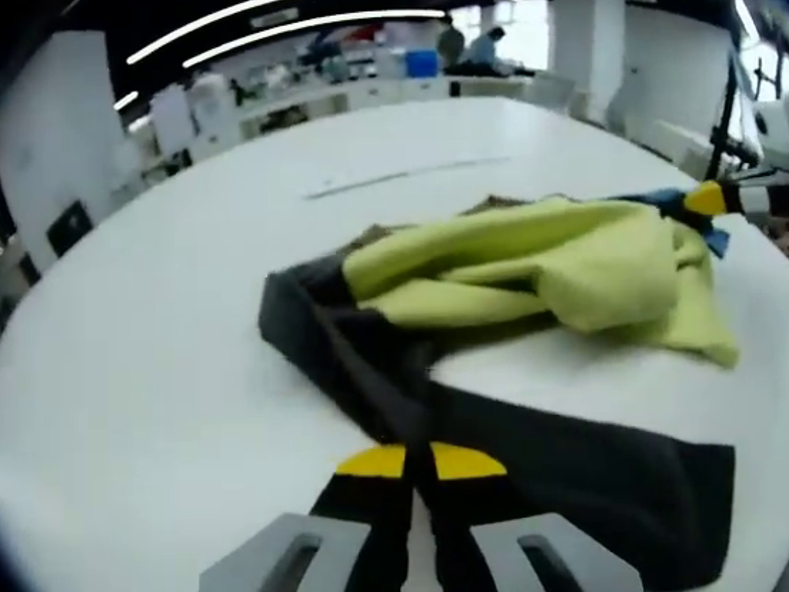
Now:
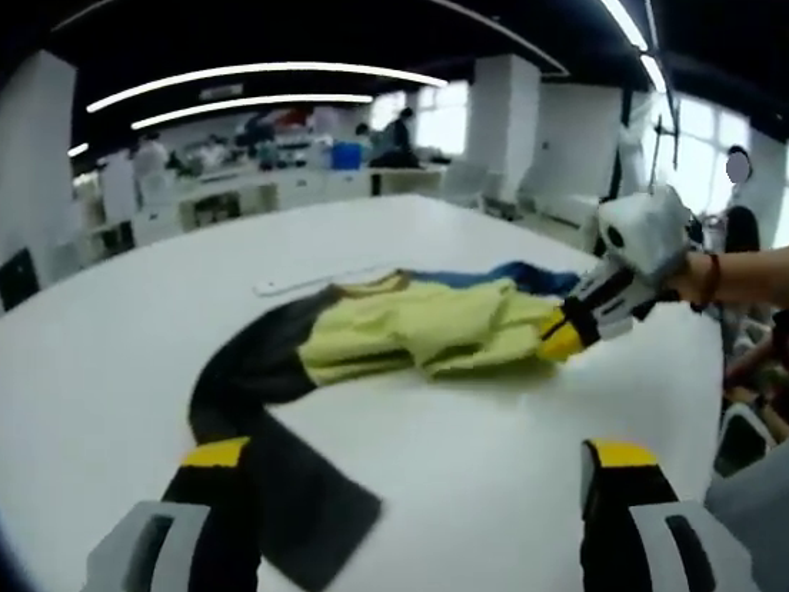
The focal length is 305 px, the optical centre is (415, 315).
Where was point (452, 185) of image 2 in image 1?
[537, 96]
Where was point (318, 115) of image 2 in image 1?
[387, 30]
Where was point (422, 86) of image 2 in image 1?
[497, 0]
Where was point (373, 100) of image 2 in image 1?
[446, 15]
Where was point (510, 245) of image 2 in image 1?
[621, 157]
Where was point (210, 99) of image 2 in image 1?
[264, 26]
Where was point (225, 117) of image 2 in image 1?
[283, 42]
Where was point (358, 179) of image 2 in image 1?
[435, 86]
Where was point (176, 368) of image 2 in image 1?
[196, 297]
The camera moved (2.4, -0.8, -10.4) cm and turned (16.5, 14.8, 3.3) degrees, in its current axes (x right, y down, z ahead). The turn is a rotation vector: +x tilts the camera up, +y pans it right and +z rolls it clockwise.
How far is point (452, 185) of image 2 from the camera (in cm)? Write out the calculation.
Same point in image 1: (537, 96)
Lens distortion: too large to triangulate
Depth by eye: about 247.4 cm
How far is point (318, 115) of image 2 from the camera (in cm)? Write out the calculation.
Same point in image 1: (387, 30)
Lens distortion: too large to triangulate
Depth by eye: about 482.3 cm
